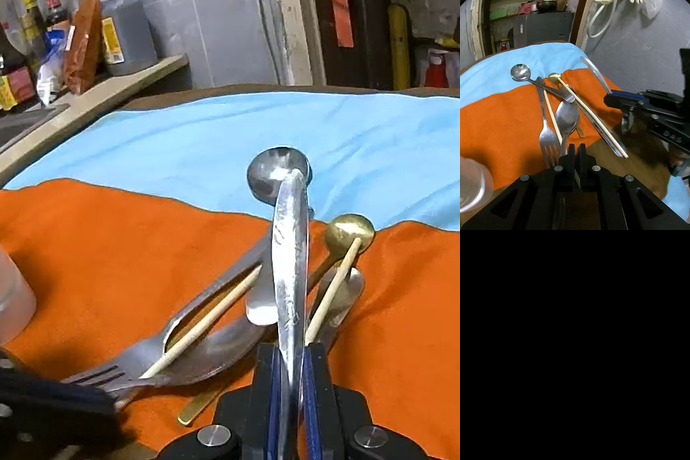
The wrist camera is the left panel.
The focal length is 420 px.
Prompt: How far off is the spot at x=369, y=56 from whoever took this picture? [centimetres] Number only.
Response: 132.4

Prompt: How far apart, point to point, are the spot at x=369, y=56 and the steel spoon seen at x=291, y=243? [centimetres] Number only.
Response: 142.9

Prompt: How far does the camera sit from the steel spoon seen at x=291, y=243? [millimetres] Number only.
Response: 126

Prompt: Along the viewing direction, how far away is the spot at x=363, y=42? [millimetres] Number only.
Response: 1296

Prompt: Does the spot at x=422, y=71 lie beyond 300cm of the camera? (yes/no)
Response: No.

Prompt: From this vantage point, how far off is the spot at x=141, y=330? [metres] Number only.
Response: 0.205

